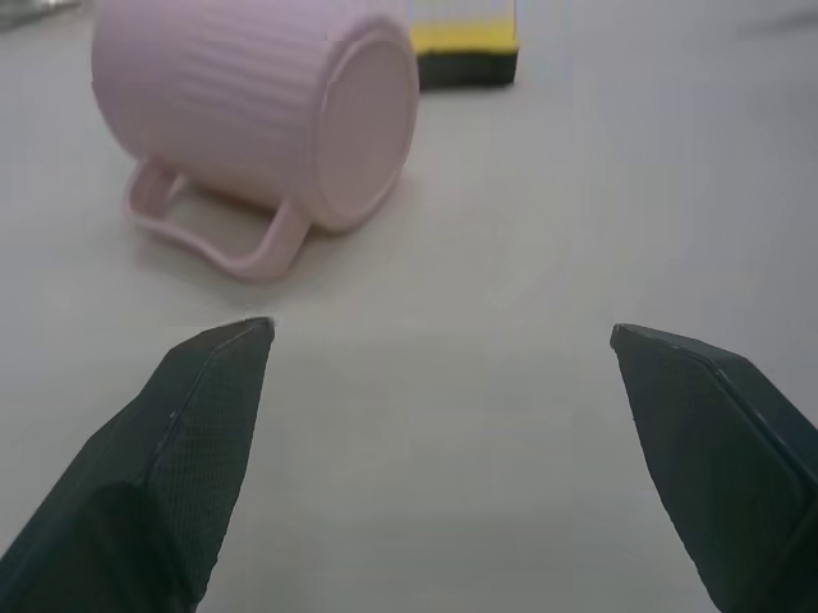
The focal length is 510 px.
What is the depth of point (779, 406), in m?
0.065
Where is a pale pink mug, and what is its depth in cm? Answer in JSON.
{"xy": [276, 102], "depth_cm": 14.8}
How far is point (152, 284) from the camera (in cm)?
18.5
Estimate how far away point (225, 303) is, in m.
0.175
